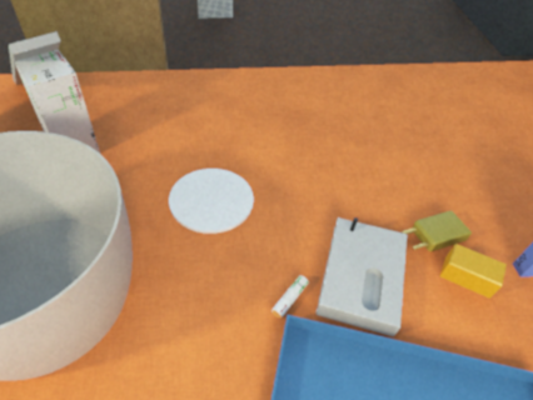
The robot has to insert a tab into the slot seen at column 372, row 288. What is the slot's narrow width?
approx. 0.6 inches
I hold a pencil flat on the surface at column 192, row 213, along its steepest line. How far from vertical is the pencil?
approx. 90 degrees
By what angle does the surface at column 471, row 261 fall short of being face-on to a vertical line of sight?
approx. 0 degrees
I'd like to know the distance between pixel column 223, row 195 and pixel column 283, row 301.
approx. 5.6 inches
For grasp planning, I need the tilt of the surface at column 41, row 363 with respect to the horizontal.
approx. 80 degrees
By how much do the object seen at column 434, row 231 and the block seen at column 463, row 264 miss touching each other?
approx. 0.4 inches
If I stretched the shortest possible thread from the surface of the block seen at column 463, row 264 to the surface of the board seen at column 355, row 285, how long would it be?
approx. 1.4 inches
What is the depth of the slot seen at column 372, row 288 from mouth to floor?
approx. 0.3 inches
